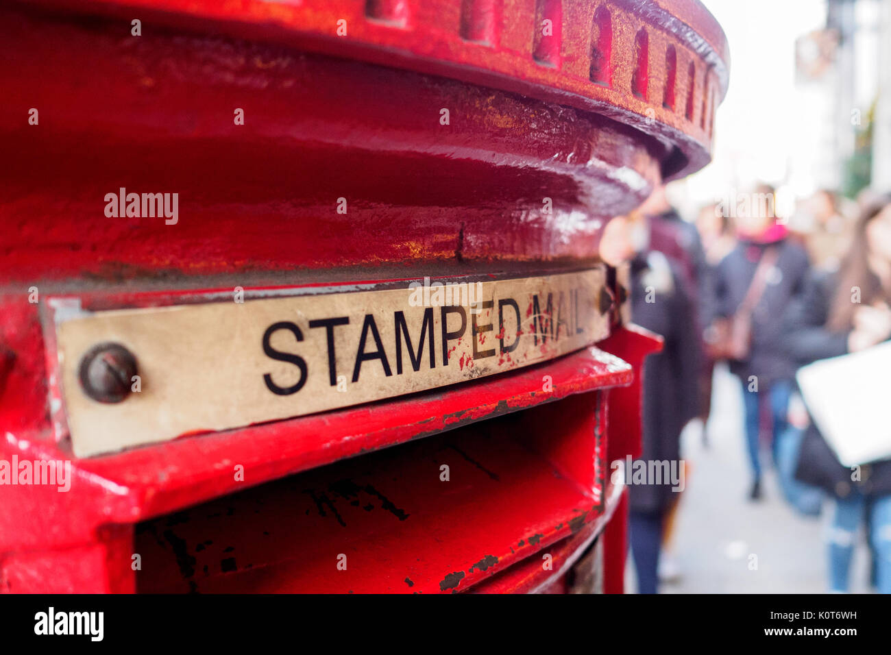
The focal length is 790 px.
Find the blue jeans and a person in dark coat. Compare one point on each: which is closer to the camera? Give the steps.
Blue jeans: at (754, 418), depth ≈ 438.1 cm
Person in dark coat: at (658, 388), depth ≈ 304.4 cm
Compare the depths: 304.4 < 438.1
Answer: person in dark coat
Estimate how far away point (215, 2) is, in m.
0.921
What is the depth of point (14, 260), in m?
0.984
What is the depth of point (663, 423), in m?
3.049
